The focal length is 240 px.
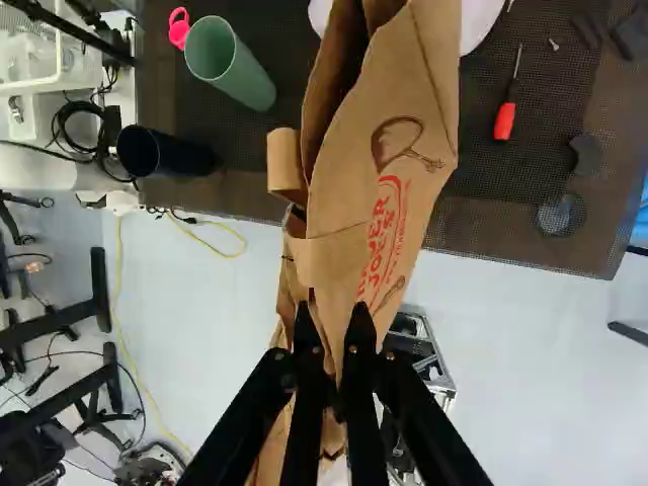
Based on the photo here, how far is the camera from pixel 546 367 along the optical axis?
1125mm

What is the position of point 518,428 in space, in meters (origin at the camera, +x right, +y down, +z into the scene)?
(0.953, 0.904, 1.202)

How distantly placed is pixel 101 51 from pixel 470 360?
1.75 meters

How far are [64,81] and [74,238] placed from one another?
146.0 centimetres

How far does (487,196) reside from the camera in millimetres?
477

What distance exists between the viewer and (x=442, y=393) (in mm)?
689

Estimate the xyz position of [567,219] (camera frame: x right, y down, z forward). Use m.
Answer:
(0.454, -0.064, 0.457)

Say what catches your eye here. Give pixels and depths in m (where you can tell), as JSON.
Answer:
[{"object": "red-handled screwdriver", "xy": [506, 119], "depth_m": 0.427}, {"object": "green cup", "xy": [230, 63]}, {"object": "dark cup", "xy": [163, 154], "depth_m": 0.423}]

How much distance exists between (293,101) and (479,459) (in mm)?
1851

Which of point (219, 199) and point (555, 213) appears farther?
point (219, 199)

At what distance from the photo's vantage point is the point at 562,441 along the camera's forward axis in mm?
1170

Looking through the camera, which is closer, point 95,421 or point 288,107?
point 288,107

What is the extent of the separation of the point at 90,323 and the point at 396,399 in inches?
94.92

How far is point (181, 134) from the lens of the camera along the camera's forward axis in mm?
575

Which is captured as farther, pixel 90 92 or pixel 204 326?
pixel 204 326

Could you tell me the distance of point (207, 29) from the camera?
1.204 feet

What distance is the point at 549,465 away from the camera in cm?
120.2

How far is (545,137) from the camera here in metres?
0.44
